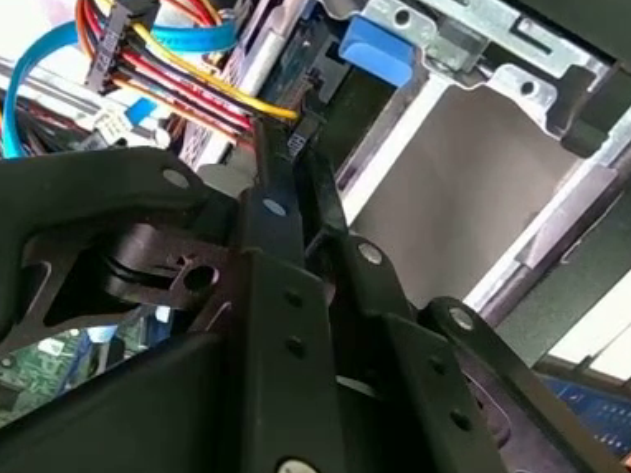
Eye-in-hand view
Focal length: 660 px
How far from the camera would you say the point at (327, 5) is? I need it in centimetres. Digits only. 15.0
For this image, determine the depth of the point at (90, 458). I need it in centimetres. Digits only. 6.4
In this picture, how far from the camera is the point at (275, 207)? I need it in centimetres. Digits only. 12.1
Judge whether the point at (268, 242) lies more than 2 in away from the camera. yes
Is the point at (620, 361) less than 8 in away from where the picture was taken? no
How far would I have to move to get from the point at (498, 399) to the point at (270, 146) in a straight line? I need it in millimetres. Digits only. 69
